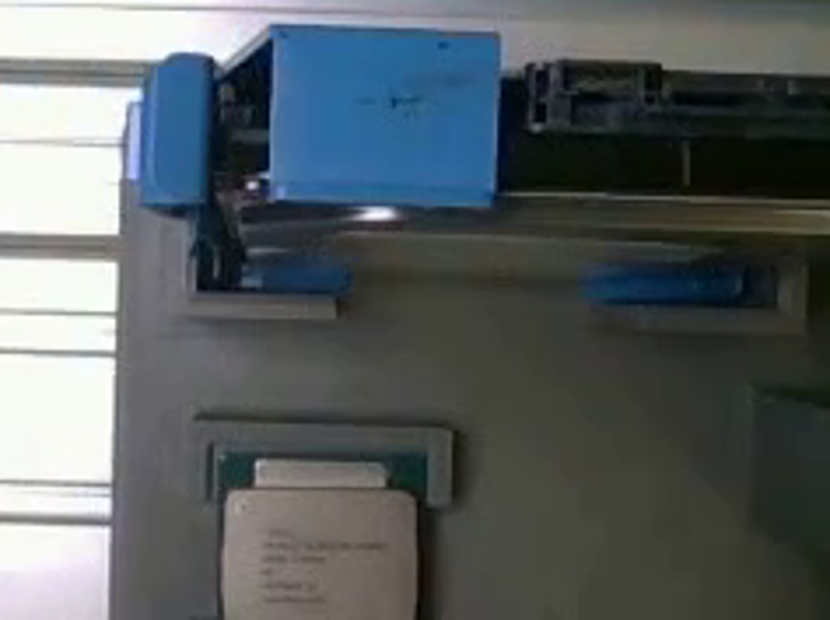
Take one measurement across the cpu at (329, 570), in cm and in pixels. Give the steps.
Physical size ~ 4.2 cm
Edges: (222, 570), (418, 570)
Apparent size = 418 - 222 = 196 px
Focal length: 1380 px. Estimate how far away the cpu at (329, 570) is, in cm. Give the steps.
Depth = focal length * physical size / apparent size = 1380 * 4.2 / 196 = 29.6 cm
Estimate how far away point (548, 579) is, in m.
0.311
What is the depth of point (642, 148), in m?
0.160
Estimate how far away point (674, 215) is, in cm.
16.4
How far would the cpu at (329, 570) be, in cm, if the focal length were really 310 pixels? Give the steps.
Depth = focal length * physical size / apparent size = 310 * 4.2 / 196 = 6.6 cm
